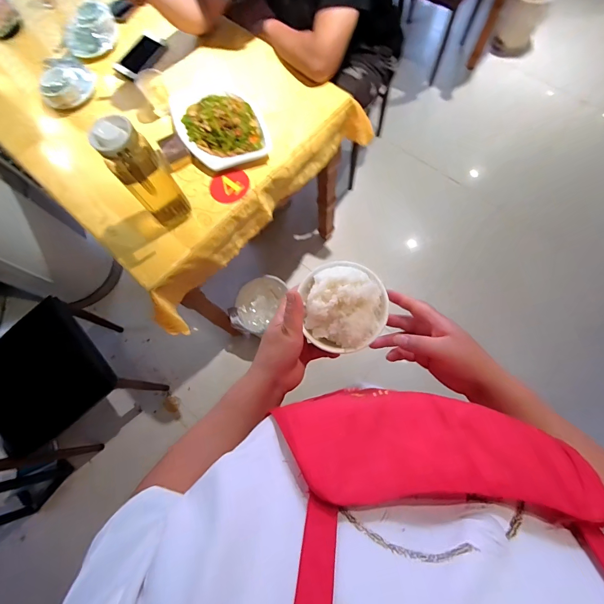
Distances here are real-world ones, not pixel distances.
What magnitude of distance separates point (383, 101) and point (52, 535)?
2.23 meters

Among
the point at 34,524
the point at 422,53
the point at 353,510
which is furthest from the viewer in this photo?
the point at 422,53

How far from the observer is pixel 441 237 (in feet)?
5.43

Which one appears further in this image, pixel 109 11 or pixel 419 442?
pixel 109 11

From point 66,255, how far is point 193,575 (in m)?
1.40

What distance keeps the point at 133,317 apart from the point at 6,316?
1.802 feet

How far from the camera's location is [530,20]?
1516mm

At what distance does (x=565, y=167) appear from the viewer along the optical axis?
5.632 ft

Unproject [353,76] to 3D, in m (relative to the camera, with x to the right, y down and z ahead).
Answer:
(0.141, -0.622, 0.918)

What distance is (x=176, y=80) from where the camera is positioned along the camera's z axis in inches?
32.04

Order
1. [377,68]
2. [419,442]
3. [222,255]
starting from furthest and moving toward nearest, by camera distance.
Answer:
1. [377,68]
2. [222,255]
3. [419,442]

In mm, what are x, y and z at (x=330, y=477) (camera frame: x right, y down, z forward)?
(18, 111, 210)

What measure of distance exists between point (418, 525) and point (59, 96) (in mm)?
1133

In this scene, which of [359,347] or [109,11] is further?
[109,11]

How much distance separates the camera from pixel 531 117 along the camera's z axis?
162.9cm

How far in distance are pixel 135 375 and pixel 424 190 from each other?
5.135 feet

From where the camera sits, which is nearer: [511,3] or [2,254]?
[2,254]

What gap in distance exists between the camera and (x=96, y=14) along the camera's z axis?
867 millimetres

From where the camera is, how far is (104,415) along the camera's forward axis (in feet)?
4.30

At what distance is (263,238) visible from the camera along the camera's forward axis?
1.47m

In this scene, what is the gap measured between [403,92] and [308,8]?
3.381 ft

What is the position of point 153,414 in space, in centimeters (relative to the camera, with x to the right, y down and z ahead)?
(-59.0, 44.6, 131.6)

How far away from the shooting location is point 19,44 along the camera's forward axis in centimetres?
98.0
